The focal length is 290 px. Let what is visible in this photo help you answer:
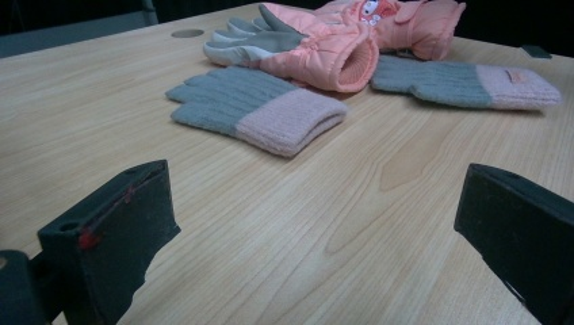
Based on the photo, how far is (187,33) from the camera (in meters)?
0.455

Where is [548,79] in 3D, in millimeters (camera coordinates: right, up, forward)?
(281, 90, 313)

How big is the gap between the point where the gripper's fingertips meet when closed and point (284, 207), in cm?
6.2

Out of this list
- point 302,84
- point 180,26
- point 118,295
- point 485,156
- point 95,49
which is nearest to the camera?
point 118,295

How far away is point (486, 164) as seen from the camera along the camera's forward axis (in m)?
0.202

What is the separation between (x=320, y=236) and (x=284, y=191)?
0.039 m

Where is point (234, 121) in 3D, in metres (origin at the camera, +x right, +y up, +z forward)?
(-0.040, 0.032, 0.227)

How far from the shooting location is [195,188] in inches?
7.24

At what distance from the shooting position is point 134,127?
0.241 metres

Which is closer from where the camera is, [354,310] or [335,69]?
[354,310]

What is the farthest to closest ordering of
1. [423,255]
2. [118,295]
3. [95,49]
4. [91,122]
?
[95,49] > [91,122] > [423,255] > [118,295]

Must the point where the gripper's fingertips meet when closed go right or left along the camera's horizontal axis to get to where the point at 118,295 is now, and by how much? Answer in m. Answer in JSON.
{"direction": "left", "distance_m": 0.048}

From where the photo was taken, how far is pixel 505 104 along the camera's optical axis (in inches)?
9.99

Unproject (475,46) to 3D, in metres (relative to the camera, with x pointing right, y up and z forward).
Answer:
(0.261, 0.161, 0.403)

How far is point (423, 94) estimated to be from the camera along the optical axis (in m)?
0.260

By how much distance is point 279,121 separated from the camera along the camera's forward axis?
0.221 m

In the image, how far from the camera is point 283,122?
0.220 m

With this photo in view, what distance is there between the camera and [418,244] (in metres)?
0.151

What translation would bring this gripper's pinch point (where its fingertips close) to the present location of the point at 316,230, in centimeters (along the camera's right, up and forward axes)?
(0.6, -2.9, 4.5)

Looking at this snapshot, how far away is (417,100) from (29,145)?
32.6 cm

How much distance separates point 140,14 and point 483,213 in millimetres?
1785

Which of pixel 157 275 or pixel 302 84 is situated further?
pixel 302 84

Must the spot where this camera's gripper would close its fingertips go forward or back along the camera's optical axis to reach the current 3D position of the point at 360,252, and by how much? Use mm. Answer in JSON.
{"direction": "forward", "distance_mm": 34}

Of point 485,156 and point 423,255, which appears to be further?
point 485,156

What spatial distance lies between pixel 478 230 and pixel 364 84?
0.224 meters

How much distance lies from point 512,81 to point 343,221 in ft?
0.753
